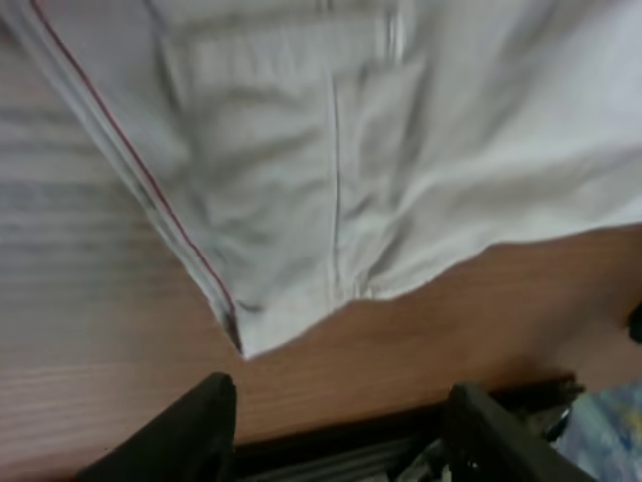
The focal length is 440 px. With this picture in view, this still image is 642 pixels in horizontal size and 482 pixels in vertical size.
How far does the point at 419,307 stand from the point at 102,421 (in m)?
0.156

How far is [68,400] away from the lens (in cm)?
17.1

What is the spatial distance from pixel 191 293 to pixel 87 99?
0.249 ft

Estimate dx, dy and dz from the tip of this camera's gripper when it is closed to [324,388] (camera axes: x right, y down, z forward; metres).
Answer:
(-0.002, 0.050, 0.151)

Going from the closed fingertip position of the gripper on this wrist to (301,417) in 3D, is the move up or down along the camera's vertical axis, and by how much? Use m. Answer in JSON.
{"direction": "down", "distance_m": 0.070}

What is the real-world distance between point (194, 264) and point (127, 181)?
0.035 m

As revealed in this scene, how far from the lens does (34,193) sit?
11.5 cm

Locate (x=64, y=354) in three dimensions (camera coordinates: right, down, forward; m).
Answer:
(-0.089, 0.039, 0.155)

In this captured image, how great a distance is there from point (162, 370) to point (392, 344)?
123mm

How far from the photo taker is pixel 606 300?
0.338 m

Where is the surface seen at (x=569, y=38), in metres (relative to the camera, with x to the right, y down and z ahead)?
(0.082, -0.067, 0.138)

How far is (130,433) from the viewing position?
20.2 cm

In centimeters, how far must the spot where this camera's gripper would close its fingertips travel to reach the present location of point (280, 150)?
7.0

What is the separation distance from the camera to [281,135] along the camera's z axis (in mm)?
125

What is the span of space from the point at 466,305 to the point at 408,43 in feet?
0.552

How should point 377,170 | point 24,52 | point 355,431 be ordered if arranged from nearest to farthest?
1. point 24,52
2. point 377,170
3. point 355,431

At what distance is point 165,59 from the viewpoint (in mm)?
105

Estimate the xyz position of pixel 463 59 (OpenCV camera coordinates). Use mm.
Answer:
(44, -55, 130)

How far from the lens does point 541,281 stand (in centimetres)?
26.7

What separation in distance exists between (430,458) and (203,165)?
0.993 ft

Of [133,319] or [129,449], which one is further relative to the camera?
[133,319]

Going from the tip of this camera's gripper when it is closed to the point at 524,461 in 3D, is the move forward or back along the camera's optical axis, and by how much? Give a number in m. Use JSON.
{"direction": "back", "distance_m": 0.037}

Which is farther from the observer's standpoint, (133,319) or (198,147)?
(133,319)

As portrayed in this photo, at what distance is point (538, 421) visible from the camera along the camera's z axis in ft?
1.315

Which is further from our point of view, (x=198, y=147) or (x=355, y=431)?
(x=355, y=431)

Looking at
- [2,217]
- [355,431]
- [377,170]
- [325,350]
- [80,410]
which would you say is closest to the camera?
[2,217]

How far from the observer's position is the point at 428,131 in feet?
0.457
